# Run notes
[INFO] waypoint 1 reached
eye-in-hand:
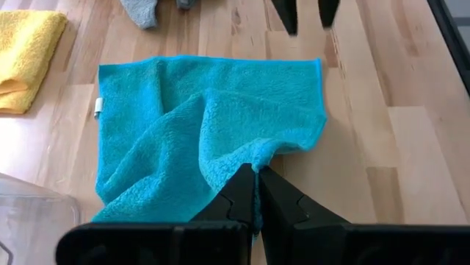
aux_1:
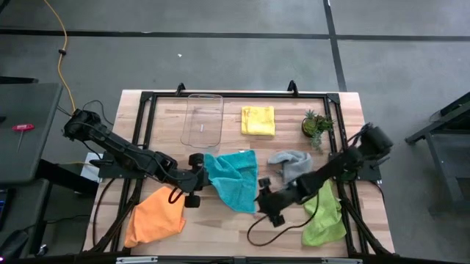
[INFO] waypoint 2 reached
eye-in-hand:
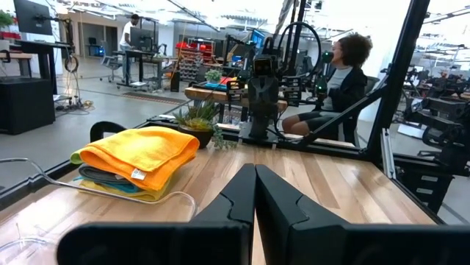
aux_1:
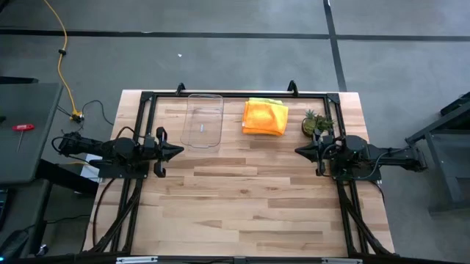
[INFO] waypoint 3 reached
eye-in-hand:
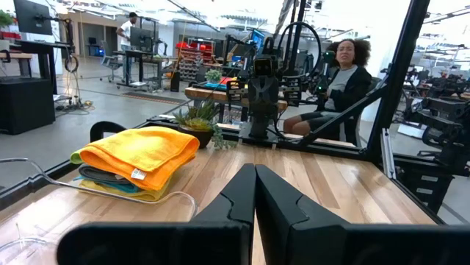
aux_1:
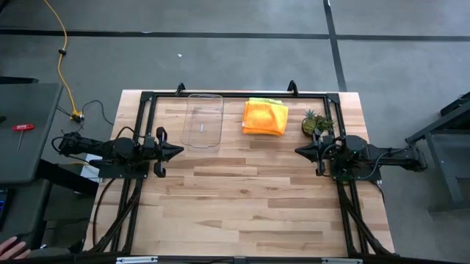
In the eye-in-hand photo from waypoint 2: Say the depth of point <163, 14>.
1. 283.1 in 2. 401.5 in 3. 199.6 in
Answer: 3
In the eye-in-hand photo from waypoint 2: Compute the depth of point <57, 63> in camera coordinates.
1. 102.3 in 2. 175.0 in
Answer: 2
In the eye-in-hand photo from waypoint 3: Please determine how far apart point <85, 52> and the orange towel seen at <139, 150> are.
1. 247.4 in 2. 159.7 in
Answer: 1
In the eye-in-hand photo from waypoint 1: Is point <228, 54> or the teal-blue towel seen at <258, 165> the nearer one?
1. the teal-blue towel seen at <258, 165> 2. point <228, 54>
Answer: 1
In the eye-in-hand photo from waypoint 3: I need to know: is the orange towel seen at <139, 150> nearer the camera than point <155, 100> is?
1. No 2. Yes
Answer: 2
